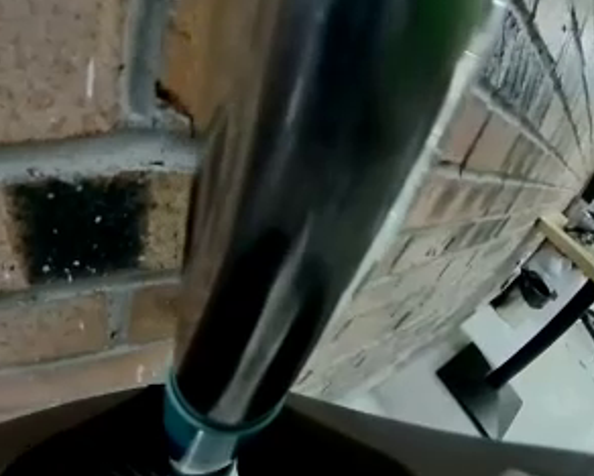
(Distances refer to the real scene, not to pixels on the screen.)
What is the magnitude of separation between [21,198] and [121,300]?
0.070m

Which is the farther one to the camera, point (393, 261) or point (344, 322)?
point (344, 322)

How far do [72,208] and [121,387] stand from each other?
0.159 metres

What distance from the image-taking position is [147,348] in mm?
163

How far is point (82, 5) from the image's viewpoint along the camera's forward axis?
0.171 ft

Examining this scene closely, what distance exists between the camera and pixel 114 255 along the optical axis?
0.106 metres

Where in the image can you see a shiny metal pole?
[357, 37]

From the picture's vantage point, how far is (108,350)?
14.2cm

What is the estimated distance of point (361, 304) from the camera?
327 millimetres

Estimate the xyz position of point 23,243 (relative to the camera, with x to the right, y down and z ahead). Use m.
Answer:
(-0.092, 0.001, 0.077)

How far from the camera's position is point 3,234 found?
2.77 inches

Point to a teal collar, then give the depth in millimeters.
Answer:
(200, 432), 68 millimeters

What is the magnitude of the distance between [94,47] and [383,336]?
1.821ft

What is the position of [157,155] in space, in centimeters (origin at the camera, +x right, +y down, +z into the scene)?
(-4.5, -2.8, 9.2)

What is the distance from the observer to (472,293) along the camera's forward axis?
3.136ft

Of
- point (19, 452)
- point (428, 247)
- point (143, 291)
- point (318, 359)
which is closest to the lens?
point (19, 452)

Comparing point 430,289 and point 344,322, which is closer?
point 344,322

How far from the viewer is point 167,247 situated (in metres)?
0.121

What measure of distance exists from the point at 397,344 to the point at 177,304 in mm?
656
